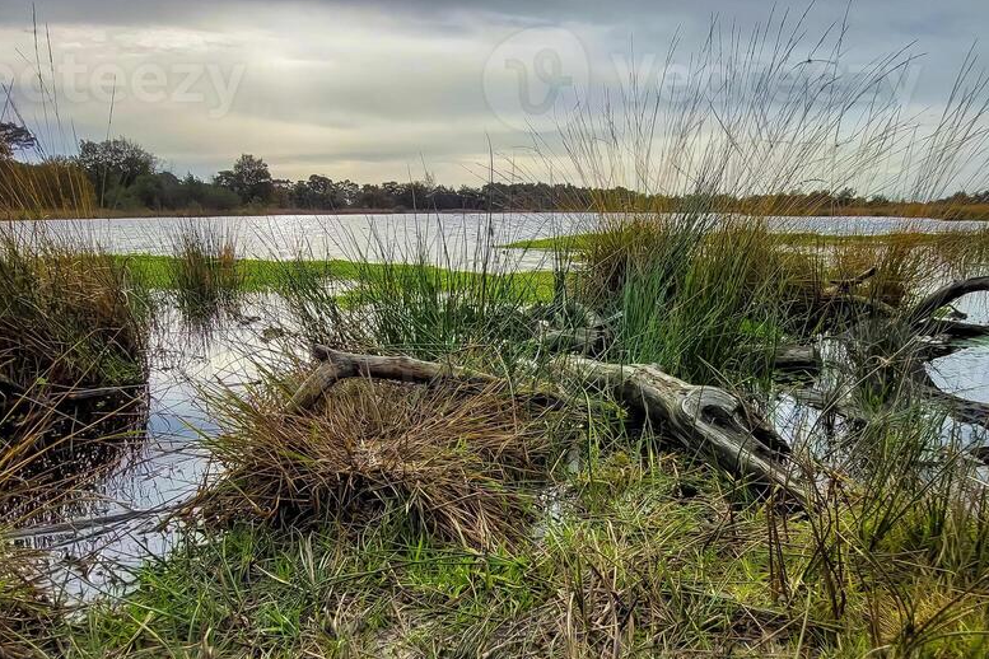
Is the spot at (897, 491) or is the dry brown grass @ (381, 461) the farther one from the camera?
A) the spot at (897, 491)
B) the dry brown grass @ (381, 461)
B

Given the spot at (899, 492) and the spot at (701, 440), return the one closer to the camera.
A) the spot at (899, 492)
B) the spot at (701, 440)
A

